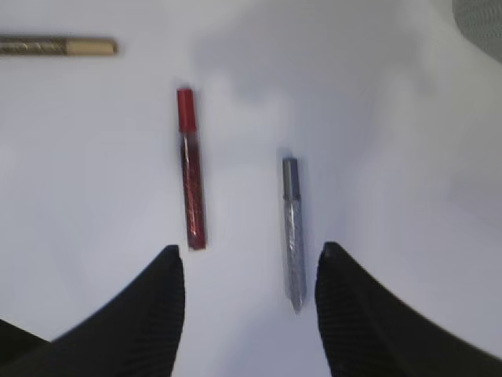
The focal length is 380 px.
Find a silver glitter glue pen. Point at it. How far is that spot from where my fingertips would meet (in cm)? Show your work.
Where the fingertips would meet: at (248, 254), depth ≈ 12.1 cm
Silver glitter glue pen: at (296, 290), depth ≈ 31.5 cm
Ahead = object depth - fingertip depth = 31.5 - 12.1 = 19.4 cm
Right of the fingertips ≈ 3.7 cm
Down from the fingertips ≈ 6.9 cm
Distance = √(ahead² + right² + down²) = √(19.4² + 3.7² + 6.9²) = 20.9 cm
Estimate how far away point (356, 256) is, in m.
0.323
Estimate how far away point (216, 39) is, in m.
0.293
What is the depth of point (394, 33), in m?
0.296
